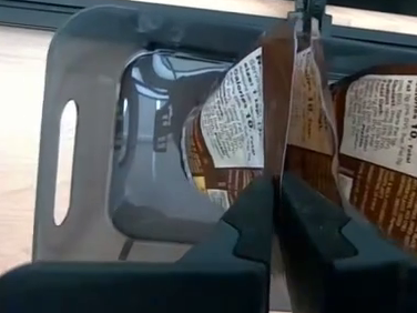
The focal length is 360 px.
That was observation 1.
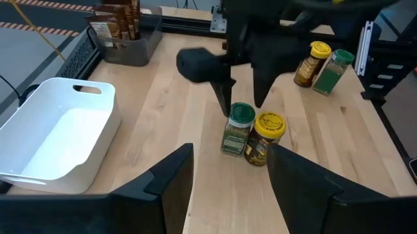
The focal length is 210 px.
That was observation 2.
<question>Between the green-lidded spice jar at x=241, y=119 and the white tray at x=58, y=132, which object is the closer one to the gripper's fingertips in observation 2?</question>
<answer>the green-lidded spice jar</answer>
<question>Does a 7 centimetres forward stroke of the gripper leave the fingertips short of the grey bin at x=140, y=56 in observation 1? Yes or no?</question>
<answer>yes</answer>
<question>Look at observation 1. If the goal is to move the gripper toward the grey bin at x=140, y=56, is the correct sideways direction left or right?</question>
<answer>left</answer>
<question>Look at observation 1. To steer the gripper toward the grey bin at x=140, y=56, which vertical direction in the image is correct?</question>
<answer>up</answer>
